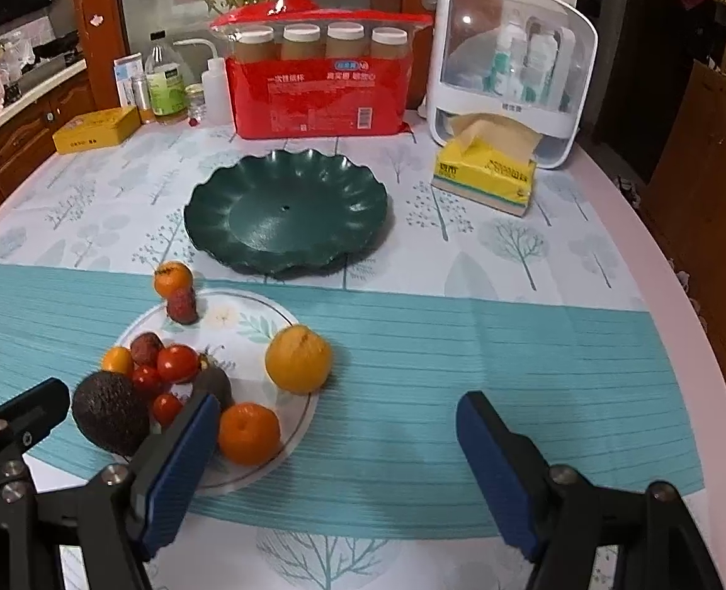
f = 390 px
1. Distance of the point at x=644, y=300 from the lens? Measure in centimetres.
From the lens, the point at x=644, y=300 is about 39.8 centimeters away.
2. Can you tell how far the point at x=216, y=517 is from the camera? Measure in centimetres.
The estimated depth of the point at x=216, y=517 from the camera is 22.7 centimeters.
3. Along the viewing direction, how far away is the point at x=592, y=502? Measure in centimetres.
The image puts the point at x=592, y=502 at a depth of 6.4 centimeters.
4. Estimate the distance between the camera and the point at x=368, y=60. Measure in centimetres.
In camera coordinates, the point at x=368, y=60 has a depth of 49.8 centimeters.
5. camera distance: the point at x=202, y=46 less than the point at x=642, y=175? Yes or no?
Yes
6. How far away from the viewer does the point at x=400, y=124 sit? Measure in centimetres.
The depth of the point at x=400, y=124 is 62.0 centimeters.
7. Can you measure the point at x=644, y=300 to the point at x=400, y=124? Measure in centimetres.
The actual distance between the point at x=644, y=300 and the point at x=400, y=124 is close to 47.7 centimeters.
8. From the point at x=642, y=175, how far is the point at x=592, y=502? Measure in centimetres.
The real-world distance between the point at x=642, y=175 and the point at x=592, y=502 is approximately 303.1 centimeters.
